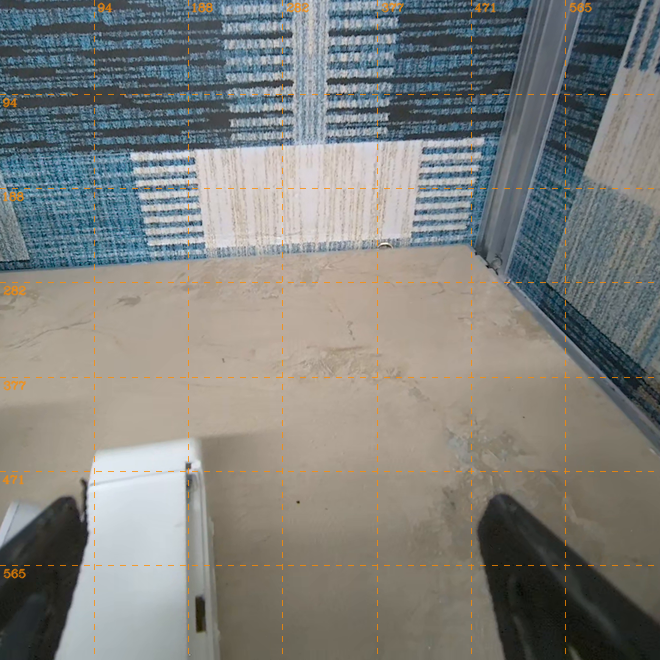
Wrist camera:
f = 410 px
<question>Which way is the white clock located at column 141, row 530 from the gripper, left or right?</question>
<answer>left</answer>
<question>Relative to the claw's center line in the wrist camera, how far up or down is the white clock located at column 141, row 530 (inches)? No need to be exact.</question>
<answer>2 down</answer>
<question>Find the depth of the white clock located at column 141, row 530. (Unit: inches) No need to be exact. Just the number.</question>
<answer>6</answer>
